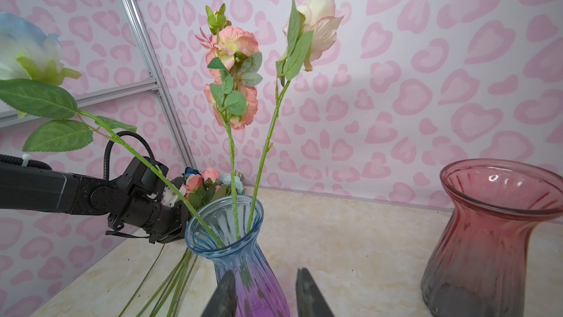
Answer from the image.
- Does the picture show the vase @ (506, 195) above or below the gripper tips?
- In the picture, the vase @ (506, 195) is above the gripper tips.
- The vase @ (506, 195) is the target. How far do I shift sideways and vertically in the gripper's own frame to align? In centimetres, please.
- Move 28.1cm to the right and 5.1cm down.
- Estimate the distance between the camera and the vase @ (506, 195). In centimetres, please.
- The depth is 23.8cm.
